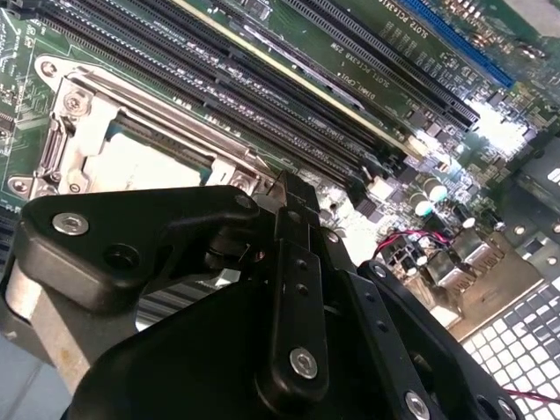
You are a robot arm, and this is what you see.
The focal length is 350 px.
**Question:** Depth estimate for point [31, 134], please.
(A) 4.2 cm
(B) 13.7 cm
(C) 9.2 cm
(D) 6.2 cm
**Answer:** (B)

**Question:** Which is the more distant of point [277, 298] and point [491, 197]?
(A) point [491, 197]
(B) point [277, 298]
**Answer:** (A)

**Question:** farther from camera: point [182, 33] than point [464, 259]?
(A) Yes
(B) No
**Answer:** (B)

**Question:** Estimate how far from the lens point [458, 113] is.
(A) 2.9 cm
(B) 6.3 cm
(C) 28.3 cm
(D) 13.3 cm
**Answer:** (D)

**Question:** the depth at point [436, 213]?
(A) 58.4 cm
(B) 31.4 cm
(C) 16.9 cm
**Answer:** (C)

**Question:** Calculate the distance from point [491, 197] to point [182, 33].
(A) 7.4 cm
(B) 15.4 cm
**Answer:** (B)

